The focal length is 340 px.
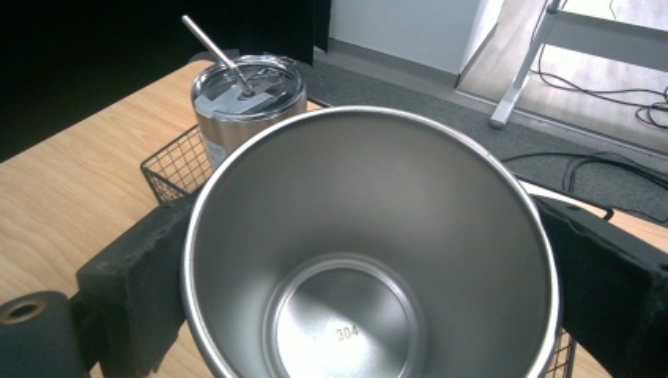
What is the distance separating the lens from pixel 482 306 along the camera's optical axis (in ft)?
0.294

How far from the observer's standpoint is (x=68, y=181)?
41.5 cm

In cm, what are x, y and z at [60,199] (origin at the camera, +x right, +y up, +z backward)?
(-31.9, -1.2, -39.7)

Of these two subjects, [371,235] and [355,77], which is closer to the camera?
[371,235]

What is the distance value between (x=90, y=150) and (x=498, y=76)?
1.939 metres

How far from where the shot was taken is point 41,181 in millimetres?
415

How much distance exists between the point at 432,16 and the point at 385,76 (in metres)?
0.357

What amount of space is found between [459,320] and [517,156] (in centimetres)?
152.0

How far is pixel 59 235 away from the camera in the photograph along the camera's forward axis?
36.2 cm

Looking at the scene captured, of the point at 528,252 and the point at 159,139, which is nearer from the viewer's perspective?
the point at 528,252

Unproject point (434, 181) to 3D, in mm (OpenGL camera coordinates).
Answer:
(29, 2, -99)

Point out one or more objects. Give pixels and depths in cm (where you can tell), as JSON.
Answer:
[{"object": "open steel cup", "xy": [369, 260], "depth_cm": 11.9}, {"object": "metal straw", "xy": [213, 51]}]

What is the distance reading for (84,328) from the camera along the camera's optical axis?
0.180ft

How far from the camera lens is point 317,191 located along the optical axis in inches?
4.09

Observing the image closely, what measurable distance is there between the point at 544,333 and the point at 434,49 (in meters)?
1.890

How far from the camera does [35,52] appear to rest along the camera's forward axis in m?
0.891

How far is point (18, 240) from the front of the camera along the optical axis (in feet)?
1.173

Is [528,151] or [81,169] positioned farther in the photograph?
[528,151]
